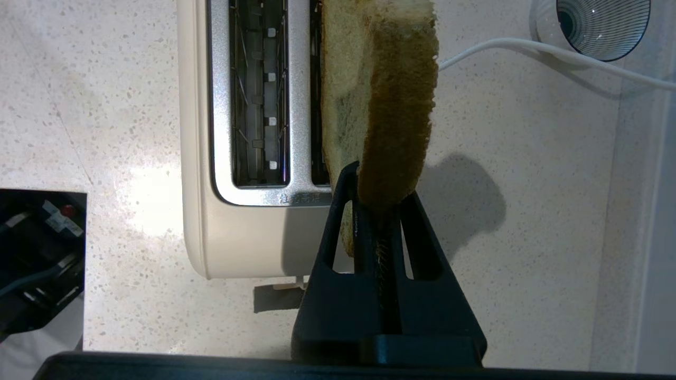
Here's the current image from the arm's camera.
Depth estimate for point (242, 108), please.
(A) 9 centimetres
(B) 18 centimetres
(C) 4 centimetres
B
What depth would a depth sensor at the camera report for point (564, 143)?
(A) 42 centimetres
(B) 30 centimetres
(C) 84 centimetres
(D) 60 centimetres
A
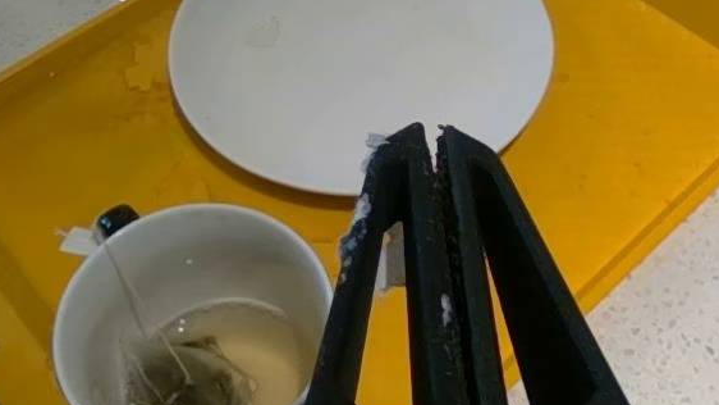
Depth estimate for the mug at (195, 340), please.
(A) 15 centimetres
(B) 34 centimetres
B
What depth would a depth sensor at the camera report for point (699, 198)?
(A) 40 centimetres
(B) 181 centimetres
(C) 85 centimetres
A
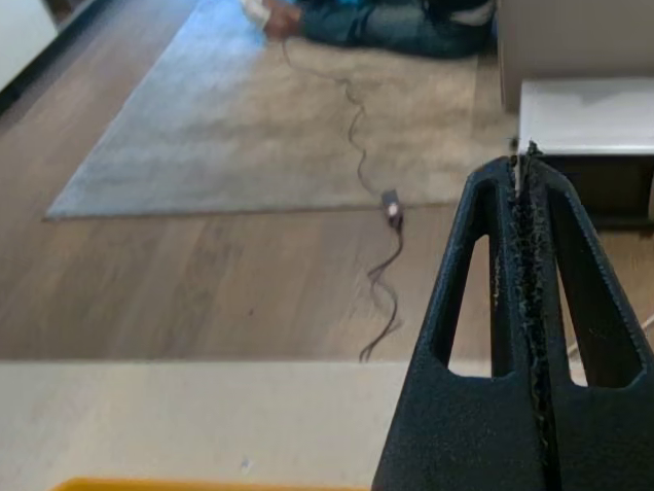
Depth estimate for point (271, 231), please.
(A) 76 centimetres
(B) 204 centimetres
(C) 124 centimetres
B
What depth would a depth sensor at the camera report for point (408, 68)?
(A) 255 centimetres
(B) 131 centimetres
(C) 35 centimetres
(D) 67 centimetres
A
